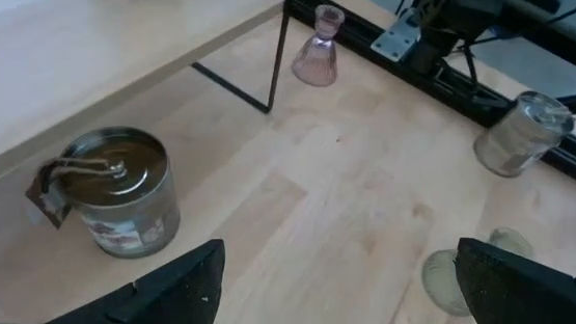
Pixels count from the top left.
max dimension of the squat silvery metal cylinder holder @ (124, 201) = 10.9 cm
